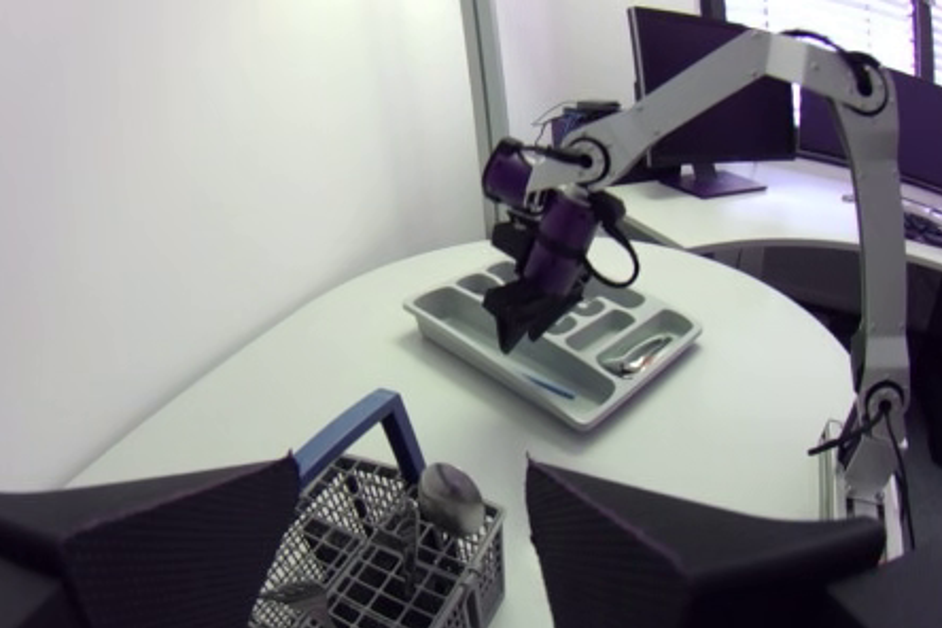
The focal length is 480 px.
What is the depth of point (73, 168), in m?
0.489
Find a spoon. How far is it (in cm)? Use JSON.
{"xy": [450, 495], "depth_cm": 24.4}
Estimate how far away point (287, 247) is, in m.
0.871
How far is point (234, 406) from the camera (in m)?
0.656
